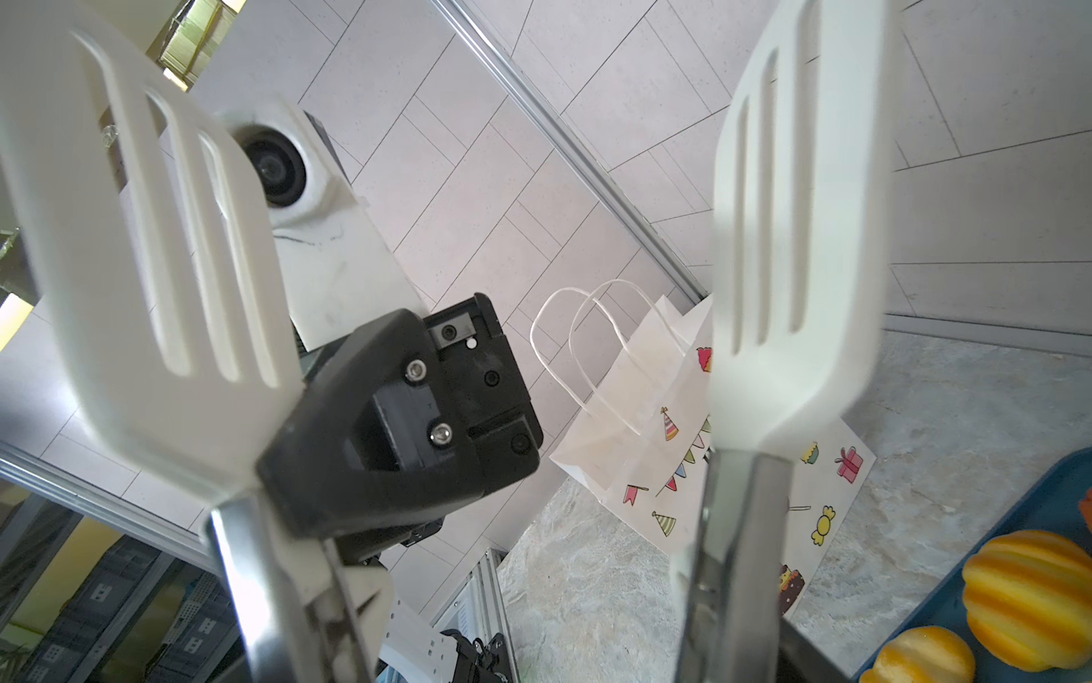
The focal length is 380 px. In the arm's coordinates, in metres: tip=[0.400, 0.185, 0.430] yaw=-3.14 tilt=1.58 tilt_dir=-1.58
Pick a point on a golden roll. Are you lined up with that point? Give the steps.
Golden roll: at (927, 655)
Going straight down, the gripper lands at: (521, 587)
Gap right in the picture ~ 0.057 m
Gap up in the picture ~ 0.105 m, after correcting for the viewing angle (in raw pixels, the point is below the landing spot)
Picture right, in the arm's axes = (cos(yaw), sin(yaw)) = (cos(-3.14), sin(-3.14)) = (-1.000, -0.002)
Picture up, in the arm's axes = (-sin(yaw), cos(yaw)) = (0.002, -1.000)
Move = gap right * picture right + gap up * picture up = 0.057 * (-1.000, -0.002) + 0.105 * (0.002, -1.000) = (-0.057, -0.105) m
Goal = tip + move = (0.400, 0.185) + (-0.057, -0.105) = (0.343, 0.080) m
Distance to move = sqrt((-0.057)**2 + (-0.105)**2) = 0.119 m
Lined up (within 0.02 m)? 0.119 >= 0.02, so no
